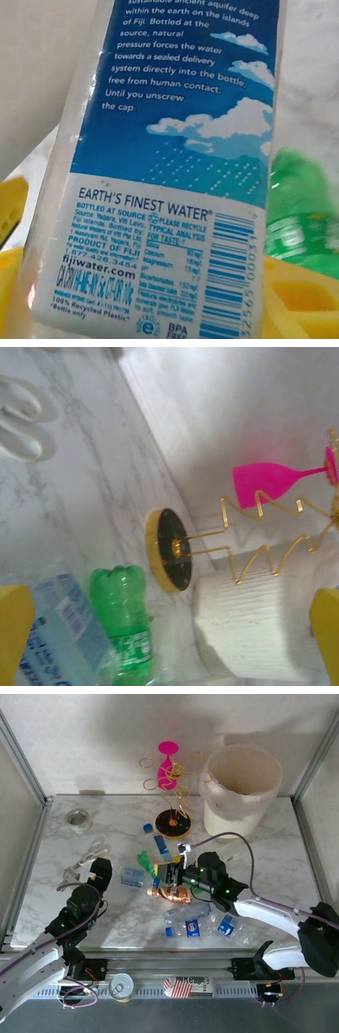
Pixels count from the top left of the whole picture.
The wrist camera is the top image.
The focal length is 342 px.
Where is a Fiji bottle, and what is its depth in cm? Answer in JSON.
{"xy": [168, 141], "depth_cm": 6.6}
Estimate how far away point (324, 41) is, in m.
0.42
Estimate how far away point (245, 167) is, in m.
0.07
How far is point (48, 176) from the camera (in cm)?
7.3
